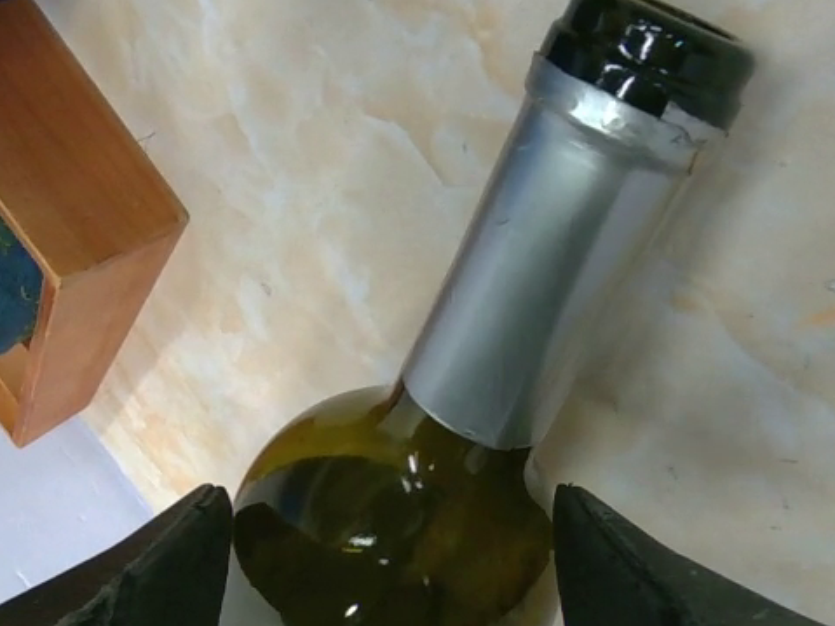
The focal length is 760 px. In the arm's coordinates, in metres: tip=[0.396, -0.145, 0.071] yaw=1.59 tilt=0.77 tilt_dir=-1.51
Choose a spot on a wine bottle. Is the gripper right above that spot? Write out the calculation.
Wine bottle: at (387, 611)
Spot straight below the gripper: (392, 509)
Offset right in the image ≈ 0.017 m
Offset up in the image ≈ 0.009 m, ignoring height (the point only appears below the landing spot because of the viewpoint)
Image right, in the arm's axes = (cos(yaw), sin(yaw)) = (cos(1.59), sin(1.59)) = (-0.019, 1.000)
Image up, in the arm's axes = (-sin(yaw), cos(yaw)) = (-1.000, -0.019)
Move = offset right × image right + offset up × image up = 0.017 × (-0.019, 1.000) + 0.009 × (-1.000, -0.019) = (-0.009, 0.017) m
Target = tip + move = (0.396, -0.145) + (-0.009, 0.017) = (0.387, -0.128) m
Distance to move = √((-0.009)² + 0.017²) = 0.019 m
Lined up (within 0.02 m)? 0.019 < 0.02, so yes
